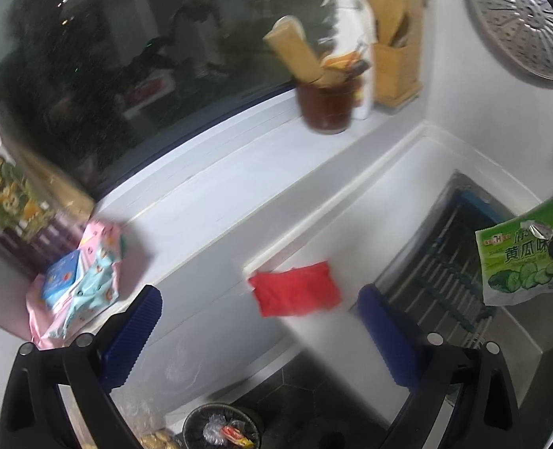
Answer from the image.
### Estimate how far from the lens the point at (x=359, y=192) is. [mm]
approximately 441 mm

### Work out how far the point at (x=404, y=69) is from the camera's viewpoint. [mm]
approximately 328 mm

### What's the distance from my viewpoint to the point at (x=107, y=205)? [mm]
approximately 285 mm

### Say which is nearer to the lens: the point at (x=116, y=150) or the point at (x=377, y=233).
the point at (x=116, y=150)

